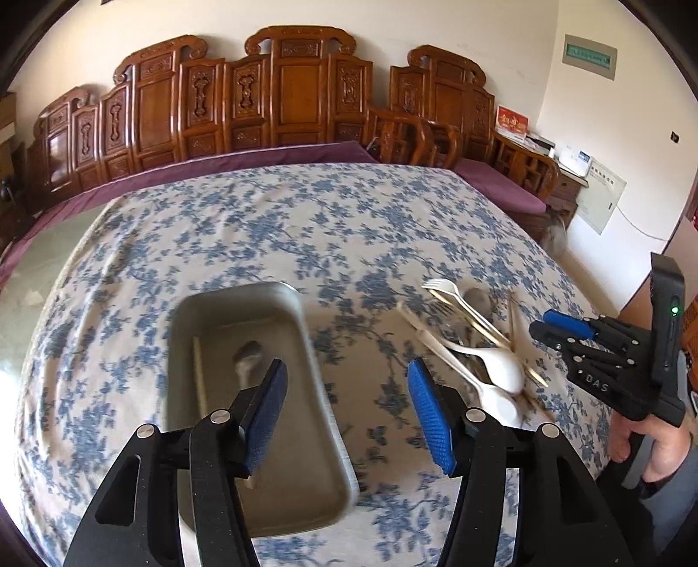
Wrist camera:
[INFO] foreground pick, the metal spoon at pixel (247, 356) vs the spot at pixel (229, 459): spot at pixel (229, 459)
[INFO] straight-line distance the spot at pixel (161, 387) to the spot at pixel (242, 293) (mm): 131
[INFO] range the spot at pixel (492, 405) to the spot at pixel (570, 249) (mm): 1886
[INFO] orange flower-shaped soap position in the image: orange flower-shaped soap not visible
